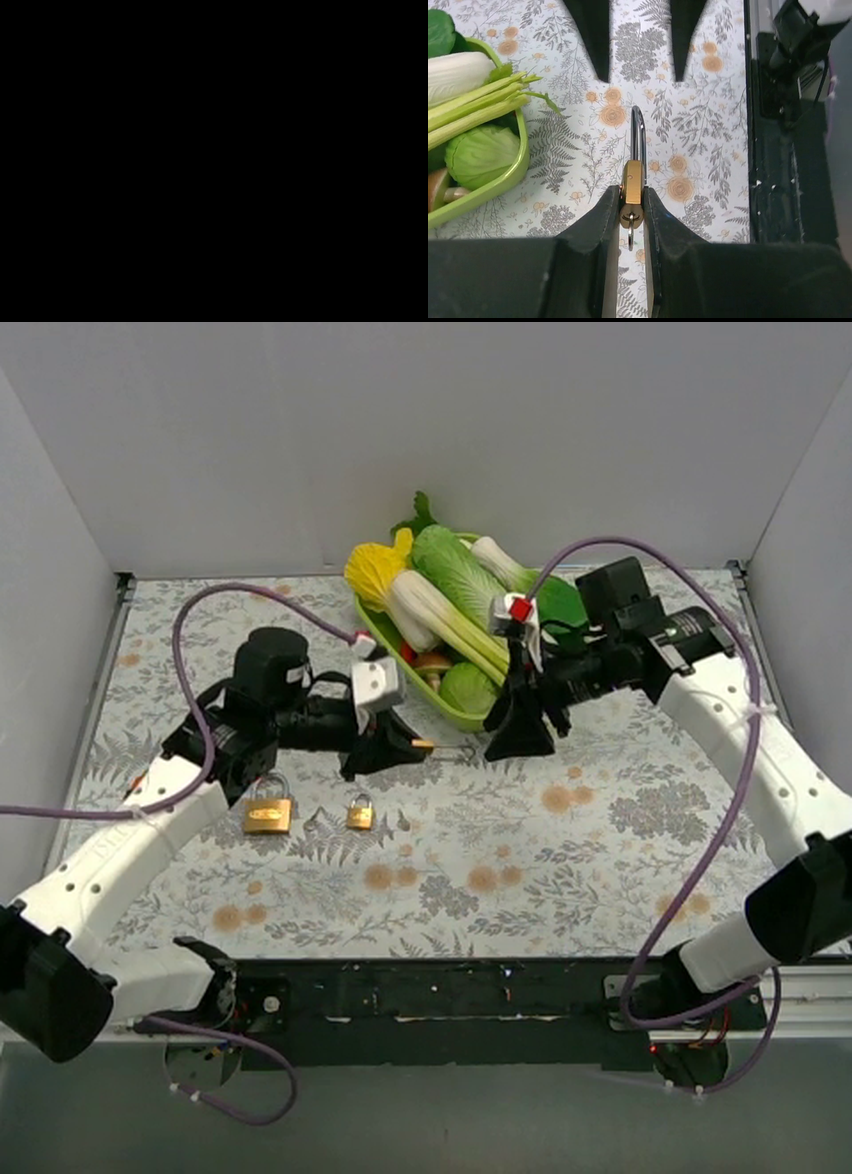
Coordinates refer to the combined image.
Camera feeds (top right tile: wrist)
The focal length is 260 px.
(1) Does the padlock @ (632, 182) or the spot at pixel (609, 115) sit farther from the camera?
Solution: The spot at pixel (609, 115) lies farther out.
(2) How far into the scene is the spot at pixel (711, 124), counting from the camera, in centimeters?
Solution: About 45.0 centimeters.
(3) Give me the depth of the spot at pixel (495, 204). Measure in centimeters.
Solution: Maybe 39.8 centimeters.
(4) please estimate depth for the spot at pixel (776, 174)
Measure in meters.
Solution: Maybe 0.420 meters.
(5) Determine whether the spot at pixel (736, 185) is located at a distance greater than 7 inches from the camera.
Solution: Yes.
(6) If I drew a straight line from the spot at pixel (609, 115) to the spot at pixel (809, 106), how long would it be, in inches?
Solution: Estimated: 14.1 inches.
